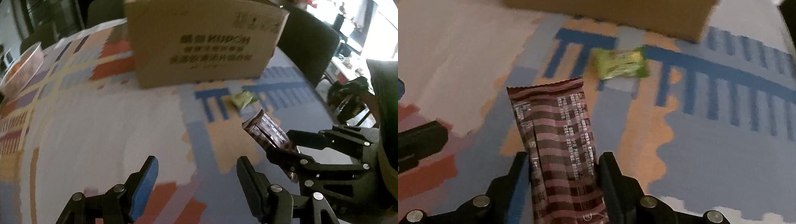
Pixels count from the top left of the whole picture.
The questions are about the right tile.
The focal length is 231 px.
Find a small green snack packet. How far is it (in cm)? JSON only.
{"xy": [620, 62], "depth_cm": 18.4}
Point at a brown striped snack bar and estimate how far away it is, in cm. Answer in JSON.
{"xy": [561, 157], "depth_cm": 11.5}
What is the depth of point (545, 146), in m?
0.12
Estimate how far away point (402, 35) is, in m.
0.29
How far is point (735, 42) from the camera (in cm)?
19.5
